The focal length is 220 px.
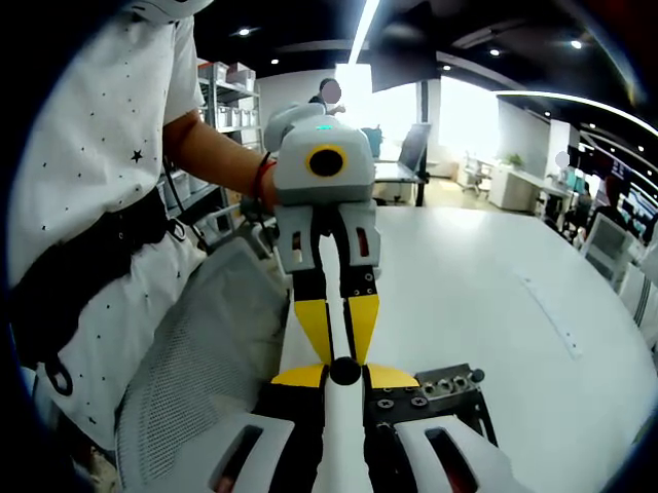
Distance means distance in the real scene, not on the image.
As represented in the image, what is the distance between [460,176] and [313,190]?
183.65 inches

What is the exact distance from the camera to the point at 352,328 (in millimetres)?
134

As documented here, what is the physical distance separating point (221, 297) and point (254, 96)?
331.0 centimetres

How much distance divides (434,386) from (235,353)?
272 mm

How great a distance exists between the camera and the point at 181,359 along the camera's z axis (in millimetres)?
191

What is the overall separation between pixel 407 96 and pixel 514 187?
2556 millimetres

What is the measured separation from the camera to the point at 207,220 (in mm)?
1567

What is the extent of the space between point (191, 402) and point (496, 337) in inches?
18.92

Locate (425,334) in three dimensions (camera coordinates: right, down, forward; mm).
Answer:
(149, 126, 338)

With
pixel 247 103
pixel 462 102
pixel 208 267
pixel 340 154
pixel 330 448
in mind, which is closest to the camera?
pixel 340 154

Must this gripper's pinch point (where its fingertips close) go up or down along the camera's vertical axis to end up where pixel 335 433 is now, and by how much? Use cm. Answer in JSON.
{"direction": "down", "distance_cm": 15.7}

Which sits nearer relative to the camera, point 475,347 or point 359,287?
point 359,287

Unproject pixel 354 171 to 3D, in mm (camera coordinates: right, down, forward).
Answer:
(11, -63, 145)

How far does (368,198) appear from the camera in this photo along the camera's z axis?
0.576ft

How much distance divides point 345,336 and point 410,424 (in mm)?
303

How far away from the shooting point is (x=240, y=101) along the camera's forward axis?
2.30 meters

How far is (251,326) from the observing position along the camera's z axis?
0.33 m

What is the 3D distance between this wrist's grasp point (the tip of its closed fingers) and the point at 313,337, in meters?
0.03

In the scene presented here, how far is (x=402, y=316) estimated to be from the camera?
0.38 m

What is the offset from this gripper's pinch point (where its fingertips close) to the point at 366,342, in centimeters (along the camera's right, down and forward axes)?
(1.4, -1.0, 0.4)

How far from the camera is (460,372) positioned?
0.748 ft

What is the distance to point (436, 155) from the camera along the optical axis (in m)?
3.79

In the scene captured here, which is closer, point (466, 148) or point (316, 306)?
point (316, 306)

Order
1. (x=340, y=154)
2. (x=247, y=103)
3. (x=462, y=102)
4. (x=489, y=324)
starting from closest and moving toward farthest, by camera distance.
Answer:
(x=340, y=154)
(x=489, y=324)
(x=247, y=103)
(x=462, y=102)

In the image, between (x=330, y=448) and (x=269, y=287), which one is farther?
(x=269, y=287)

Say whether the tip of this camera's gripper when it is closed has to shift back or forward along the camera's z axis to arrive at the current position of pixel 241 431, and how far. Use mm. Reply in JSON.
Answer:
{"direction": "back", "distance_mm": 81}

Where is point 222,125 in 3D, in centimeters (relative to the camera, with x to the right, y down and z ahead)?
(-111.4, -130.2, 159.9)
